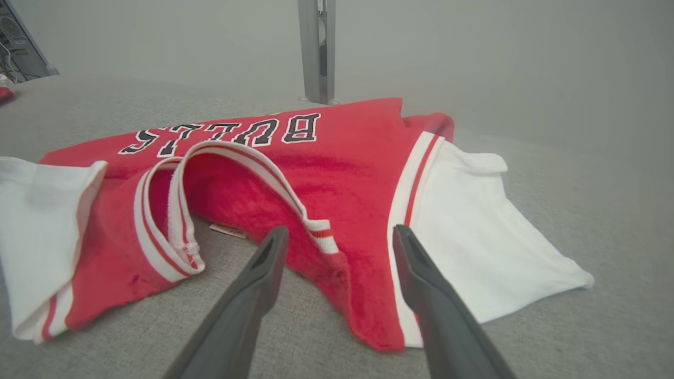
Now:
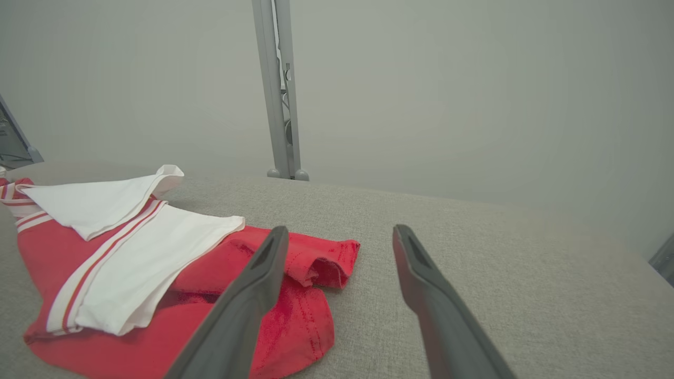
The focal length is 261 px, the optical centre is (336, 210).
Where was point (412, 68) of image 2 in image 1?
out of view
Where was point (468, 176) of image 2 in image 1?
[537, 118]
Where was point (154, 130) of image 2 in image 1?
[171, 45]
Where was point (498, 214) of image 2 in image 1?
[596, 164]
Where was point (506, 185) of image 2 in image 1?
[583, 132]
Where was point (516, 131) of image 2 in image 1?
[614, 63]
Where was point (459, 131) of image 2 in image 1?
[540, 57]
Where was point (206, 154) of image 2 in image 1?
[229, 75]
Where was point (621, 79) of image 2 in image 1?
out of view
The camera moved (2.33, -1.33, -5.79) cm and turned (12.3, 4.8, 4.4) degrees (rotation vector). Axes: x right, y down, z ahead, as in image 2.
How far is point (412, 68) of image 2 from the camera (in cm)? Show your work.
Same point in image 1: out of view, so can't triangulate
Depth ~ 51.1 cm
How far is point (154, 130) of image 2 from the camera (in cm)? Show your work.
Same point in image 1: (171, 45)
Lens distortion: small
Without the rotation = (171, 45) rotated by (-12.3, -4.8, -4.4) degrees = (148, 121)
Parallax in y = 121 - 130 = -9 px, too small to triangulate
Depth ~ 72.6 cm
